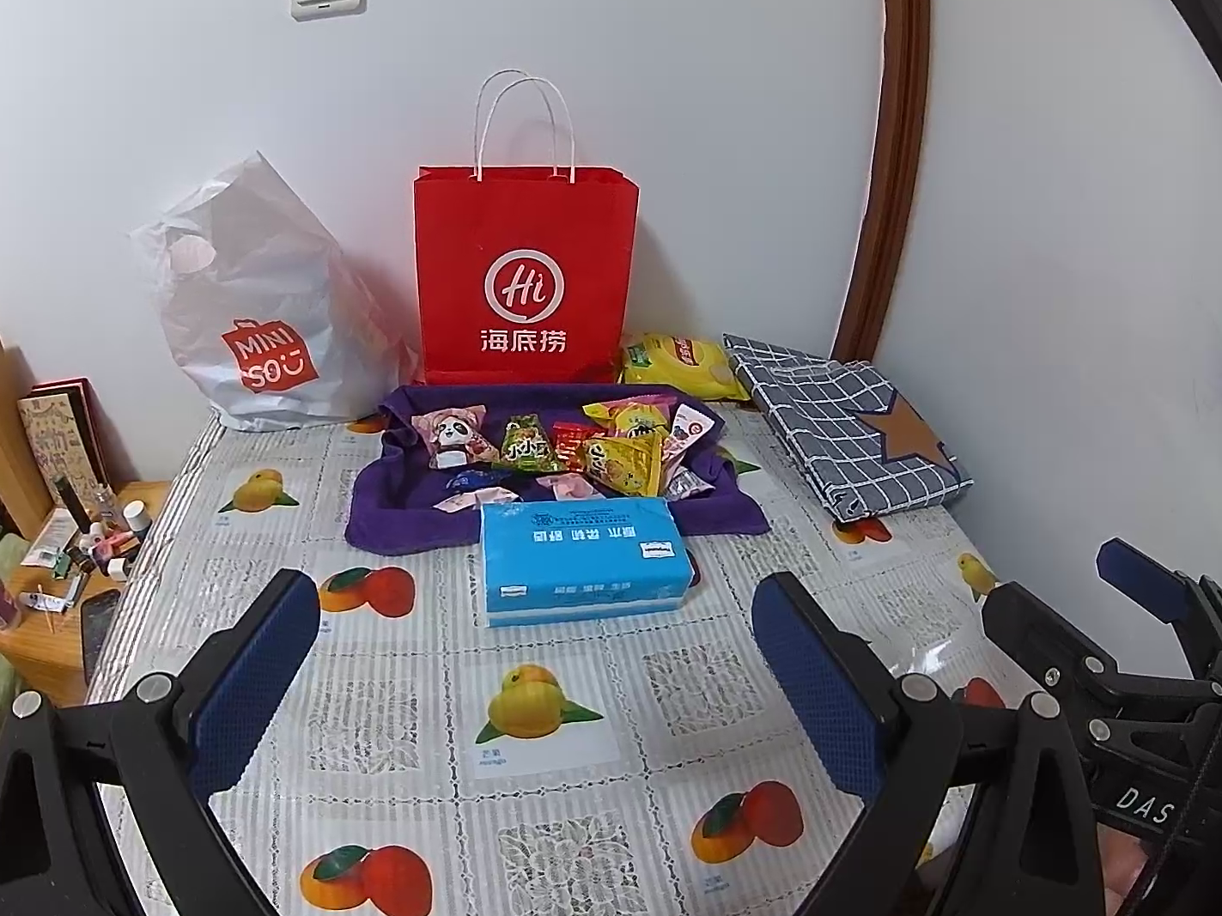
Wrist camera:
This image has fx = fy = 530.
gripper aperture needed for the blue tissue pack? No need to be exact. Just about 4 inches.
Which is the more faraway one, the blue tissue pack or the pink panda packet? The pink panda packet.
Distance from the white plastic shopping bag @ (x=253, y=311) to the larger yellow chip bag @ (x=683, y=367)? No need to be exact. Straight line: 20 inches.
How far apart are the red paper bag @ (x=525, y=276) and the table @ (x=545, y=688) in real space, point to point? No need to be exact. Roughly 16 inches in a straight line.
Need depth of the larger yellow chip bag @ (x=683, y=367) from the camera. No need to be exact. About 26 inches.
Distance from the purple cloth @ (x=408, y=517) to the blue tissue pack @ (x=586, y=560)? No need to be exact. roughly 6 inches
Please report the distance between the lens and the table. No need to be exact. Estimated at 14 inches.
